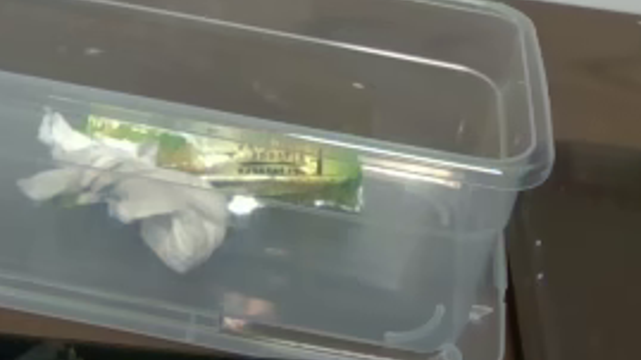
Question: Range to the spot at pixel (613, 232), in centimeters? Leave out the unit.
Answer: 37.9

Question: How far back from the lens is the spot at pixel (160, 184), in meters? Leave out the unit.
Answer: 0.282

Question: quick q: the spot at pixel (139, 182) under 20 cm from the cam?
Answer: no

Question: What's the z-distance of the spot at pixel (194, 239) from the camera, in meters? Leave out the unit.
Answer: 0.297

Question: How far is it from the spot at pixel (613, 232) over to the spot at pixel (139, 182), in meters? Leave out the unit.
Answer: 0.232

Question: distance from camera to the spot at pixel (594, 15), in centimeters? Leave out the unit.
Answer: 58.5

